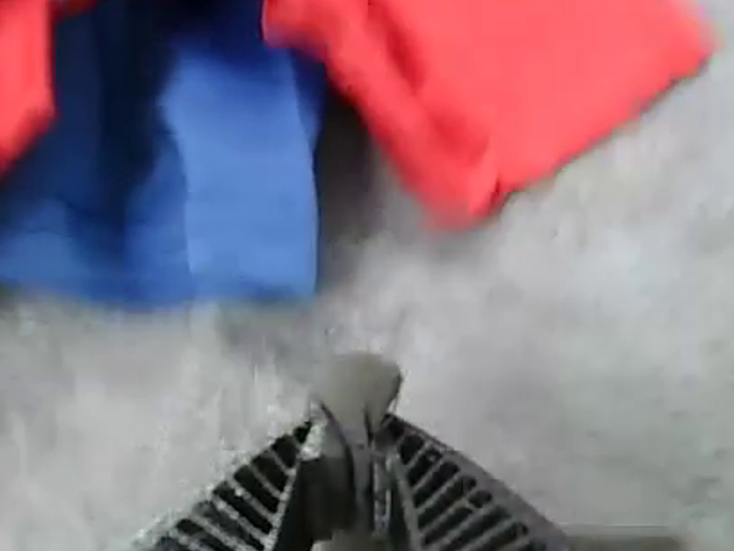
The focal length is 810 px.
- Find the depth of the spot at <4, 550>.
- 19.6 centimetres
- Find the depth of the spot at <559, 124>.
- 23.2 centimetres
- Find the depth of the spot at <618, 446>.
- 21.3 centimetres
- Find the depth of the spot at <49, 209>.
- 19.1 centimetres
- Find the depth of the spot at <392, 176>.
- 22.6 centimetres
